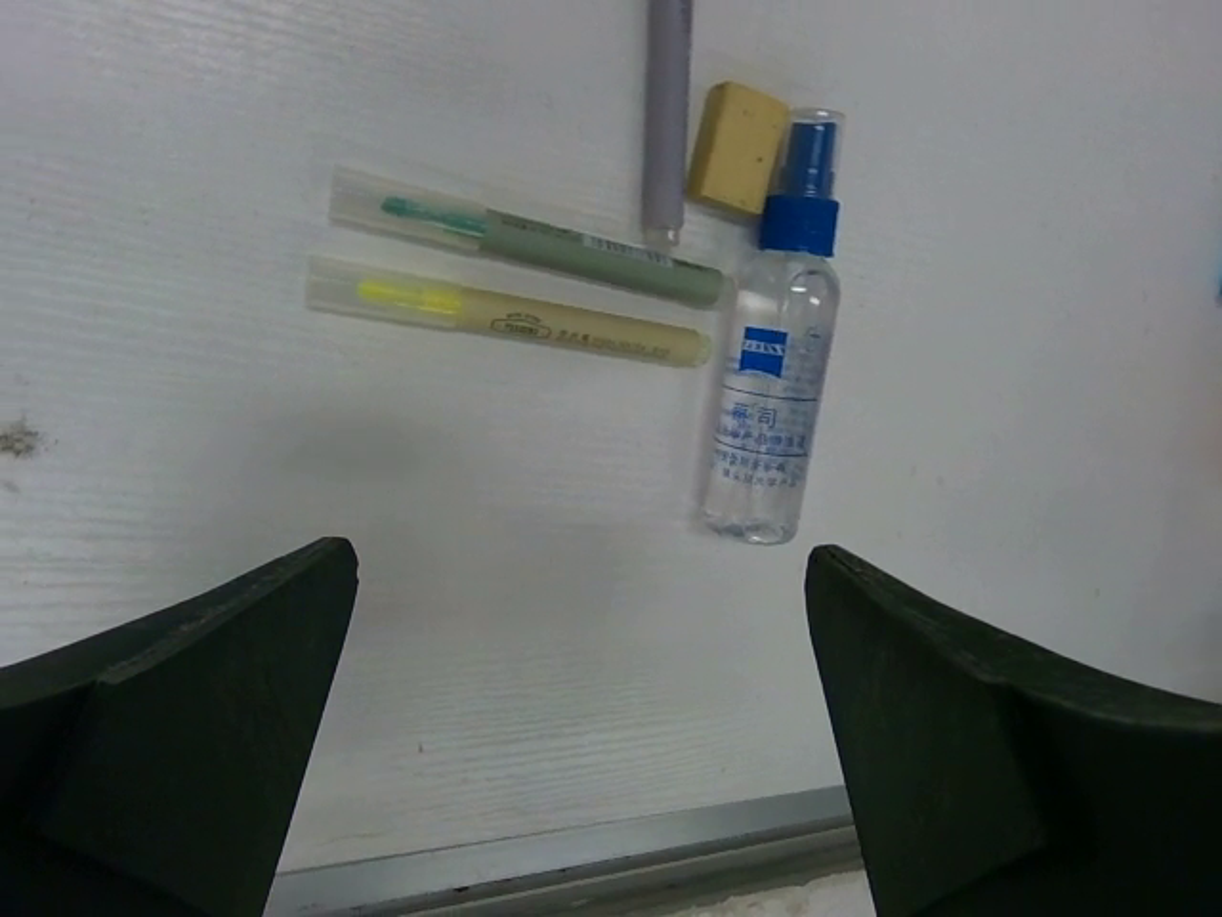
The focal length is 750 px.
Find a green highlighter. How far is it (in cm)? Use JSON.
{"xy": [367, 201], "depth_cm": 18.9}
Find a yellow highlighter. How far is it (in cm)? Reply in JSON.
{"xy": [346, 287], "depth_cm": 19.1}
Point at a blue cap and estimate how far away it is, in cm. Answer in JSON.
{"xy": [799, 209], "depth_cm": 21.7}
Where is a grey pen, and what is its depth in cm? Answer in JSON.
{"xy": [669, 71], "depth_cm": 20.4}
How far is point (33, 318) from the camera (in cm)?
16.9
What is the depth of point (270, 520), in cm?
20.2
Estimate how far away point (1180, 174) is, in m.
0.309
